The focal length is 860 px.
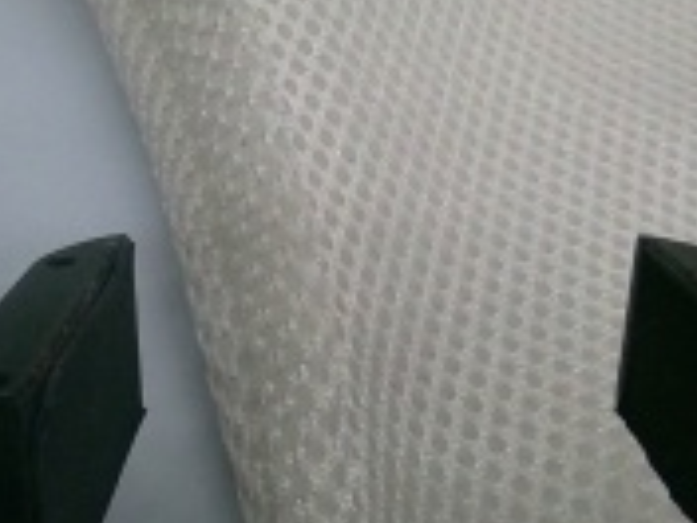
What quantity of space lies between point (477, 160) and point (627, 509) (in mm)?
67

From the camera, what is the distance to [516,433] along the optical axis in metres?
0.132

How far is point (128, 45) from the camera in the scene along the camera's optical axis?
15.3cm

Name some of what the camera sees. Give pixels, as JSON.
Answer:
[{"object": "mesh", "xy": [489, 267]}]

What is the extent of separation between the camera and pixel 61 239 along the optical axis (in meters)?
0.134

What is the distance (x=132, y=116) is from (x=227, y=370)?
0.165 ft

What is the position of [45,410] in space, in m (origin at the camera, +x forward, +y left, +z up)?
(0.069, 0.025, -0.012)

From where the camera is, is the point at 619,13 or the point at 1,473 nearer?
the point at 1,473

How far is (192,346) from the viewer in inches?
5.15

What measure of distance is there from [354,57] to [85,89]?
0.165 feet

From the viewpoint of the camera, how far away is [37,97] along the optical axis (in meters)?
0.145

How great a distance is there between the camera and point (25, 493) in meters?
0.066

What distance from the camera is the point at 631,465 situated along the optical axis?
120 mm

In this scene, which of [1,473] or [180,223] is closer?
[1,473]

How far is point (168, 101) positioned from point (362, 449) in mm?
69

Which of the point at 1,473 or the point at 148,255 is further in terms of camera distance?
the point at 148,255

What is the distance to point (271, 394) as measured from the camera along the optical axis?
0.124 meters

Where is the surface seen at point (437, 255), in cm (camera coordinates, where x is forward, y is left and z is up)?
(14.6, -1.5, 0.1)
